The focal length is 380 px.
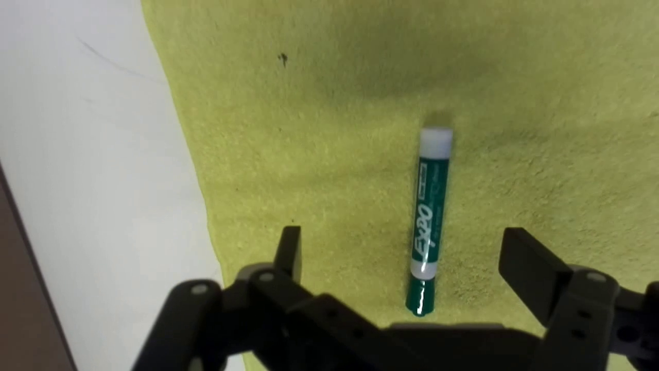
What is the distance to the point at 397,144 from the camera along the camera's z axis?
0.23m

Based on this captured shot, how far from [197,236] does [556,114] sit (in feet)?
0.81

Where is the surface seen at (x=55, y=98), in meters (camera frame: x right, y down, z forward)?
(-0.187, -0.061, 0.256)

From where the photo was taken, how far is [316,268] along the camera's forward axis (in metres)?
0.27

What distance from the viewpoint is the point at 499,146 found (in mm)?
226

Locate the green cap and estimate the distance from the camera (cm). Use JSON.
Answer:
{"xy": [420, 299], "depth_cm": 25.4}

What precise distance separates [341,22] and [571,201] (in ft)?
0.57

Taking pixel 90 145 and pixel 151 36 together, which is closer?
pixel 151 36

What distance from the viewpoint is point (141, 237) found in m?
0.28

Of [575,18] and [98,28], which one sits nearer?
[575,18]

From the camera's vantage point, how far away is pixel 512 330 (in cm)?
9.6

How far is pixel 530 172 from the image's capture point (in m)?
0.23

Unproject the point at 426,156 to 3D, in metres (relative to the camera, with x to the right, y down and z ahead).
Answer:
(0.057, -0.019, 0.227)

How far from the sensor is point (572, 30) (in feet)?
0.67

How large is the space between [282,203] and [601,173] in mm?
196

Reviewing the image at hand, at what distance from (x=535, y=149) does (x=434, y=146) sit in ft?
0.20

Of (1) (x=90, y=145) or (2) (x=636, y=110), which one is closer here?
(2) (x=636, y=110)

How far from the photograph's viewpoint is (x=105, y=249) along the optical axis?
0.29 meters
